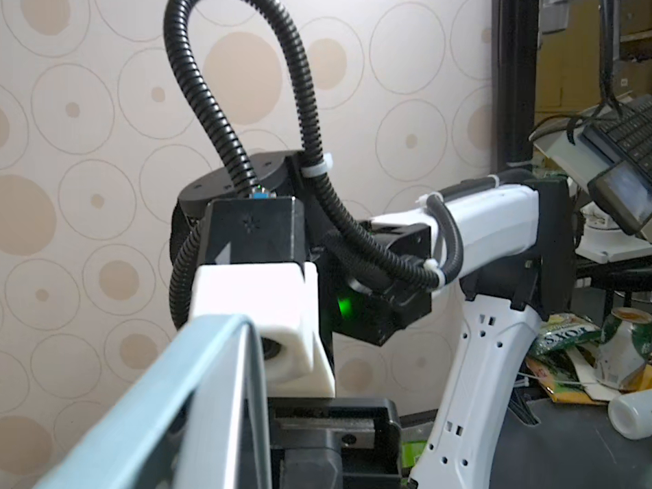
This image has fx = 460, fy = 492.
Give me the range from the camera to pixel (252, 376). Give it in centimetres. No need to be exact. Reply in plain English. The z-distance from the camera to pixel (252, 376) is 10 centimetres.
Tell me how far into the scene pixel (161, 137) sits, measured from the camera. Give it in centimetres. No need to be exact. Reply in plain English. Seen from the camera, pixel (161, 137) lies at a depth of 62 centimetres.
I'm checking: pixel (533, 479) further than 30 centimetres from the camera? Yes.
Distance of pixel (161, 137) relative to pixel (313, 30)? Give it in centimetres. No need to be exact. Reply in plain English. Measured in 3D, the distance from pixel (313, 30) to pixel (161, 137) is 24 centimetres.
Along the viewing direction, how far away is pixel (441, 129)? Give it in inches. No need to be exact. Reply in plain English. The depth of pixel (441, 129) is 28 inches.
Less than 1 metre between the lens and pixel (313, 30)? Yes.
